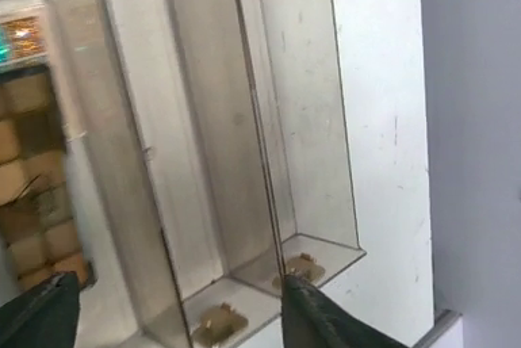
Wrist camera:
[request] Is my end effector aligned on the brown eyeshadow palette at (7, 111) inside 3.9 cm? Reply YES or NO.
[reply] NO.
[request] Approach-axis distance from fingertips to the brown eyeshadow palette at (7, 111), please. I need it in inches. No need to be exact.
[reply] 5 in.
